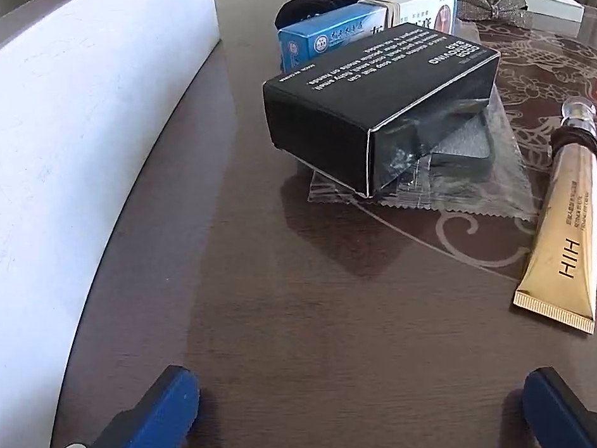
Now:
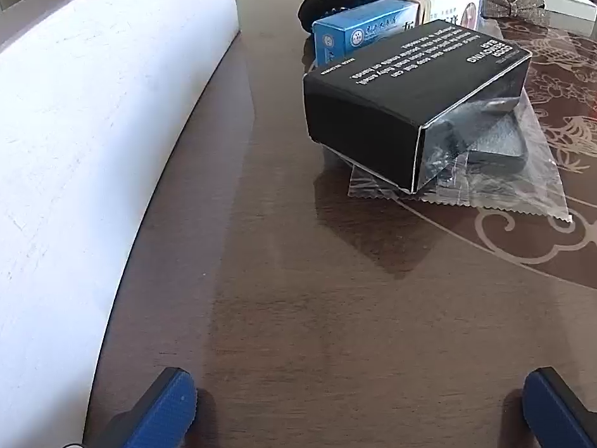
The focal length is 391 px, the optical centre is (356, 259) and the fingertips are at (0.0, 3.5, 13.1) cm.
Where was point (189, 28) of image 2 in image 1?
[165, 39]
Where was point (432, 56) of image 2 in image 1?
[393, 59]
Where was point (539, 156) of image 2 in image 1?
[507, 157]
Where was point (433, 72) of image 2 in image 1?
[392, 75]
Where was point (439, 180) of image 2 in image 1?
[400, 183]
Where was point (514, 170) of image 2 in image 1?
[480, 171]
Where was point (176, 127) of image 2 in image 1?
[150, 137]
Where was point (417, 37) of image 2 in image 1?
[382, 41]
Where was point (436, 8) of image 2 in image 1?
[406, 11]
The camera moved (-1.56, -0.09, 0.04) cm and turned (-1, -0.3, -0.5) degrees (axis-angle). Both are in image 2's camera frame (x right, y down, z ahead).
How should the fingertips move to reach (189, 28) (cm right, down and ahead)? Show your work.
Same point in image 1: (165, 39)
Lens distortion: too large to triangulate
Depth by eye: about 19.0 cm
Right of the camera: about -10.1 cm
Down from the camera: about -14.0 cm
Offset = (right, down, depth) - fingertips = (-10.1, -14.0, 19.0) - (0.0, 3.5, 13.1) = (-10.1, -17.5, 5.9) cm
Would the fingertips close on that exact spot? no
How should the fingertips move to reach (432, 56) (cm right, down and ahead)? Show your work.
Same point in image 1: (393, 59)
Lens distortion: too large to triangulate
Depth by eye: about 15.2 cm
Right of the camera: about 3.3 cm
Down from the camera: about -8.9 cm
Offset = (right, down, depth) - fingertips = (3.3, -8.9, 15.2) - (0.0, 3.5, 13.1) = (3.3, -12.4, 2.1) cm
Would the fingertips close on that exact spot? no
